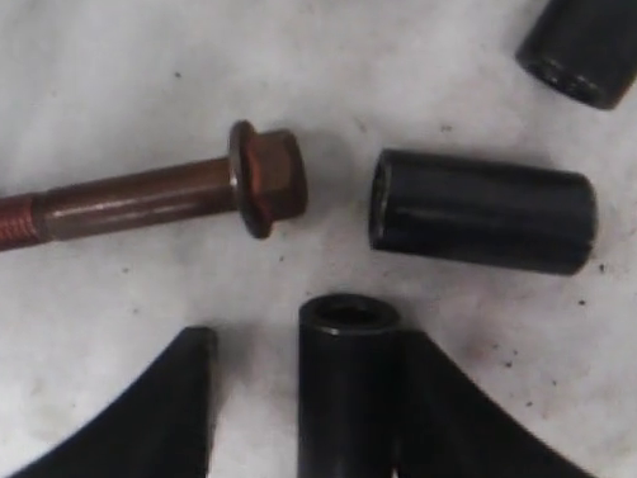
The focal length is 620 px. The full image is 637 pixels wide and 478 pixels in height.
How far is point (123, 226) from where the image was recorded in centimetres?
10.9

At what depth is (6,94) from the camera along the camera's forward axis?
112 millimetres

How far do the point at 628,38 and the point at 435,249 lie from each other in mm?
43

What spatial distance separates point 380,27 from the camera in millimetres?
108

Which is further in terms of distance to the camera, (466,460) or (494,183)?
(494,183)

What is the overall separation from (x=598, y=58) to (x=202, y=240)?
0.074 m

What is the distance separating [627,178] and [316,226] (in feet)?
0.184

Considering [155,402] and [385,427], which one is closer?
[155,402]

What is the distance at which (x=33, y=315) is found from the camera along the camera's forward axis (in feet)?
0.405

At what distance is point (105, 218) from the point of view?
0.108m

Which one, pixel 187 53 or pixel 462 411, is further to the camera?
pixel 187 53

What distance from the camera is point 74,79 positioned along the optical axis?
111 millimetres

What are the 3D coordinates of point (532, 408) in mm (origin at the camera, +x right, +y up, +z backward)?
(41, -33, -127)

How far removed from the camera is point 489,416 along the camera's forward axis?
0.287ft

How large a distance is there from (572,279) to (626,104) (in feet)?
0.107

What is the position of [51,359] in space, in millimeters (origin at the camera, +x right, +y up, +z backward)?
(-53, -24, -126)

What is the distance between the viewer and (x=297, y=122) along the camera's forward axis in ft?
0.368

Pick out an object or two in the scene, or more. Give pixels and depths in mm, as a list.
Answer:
- black sleeve (349, 416): 107 mm
- rusty bolt (114, 200): 107 mm
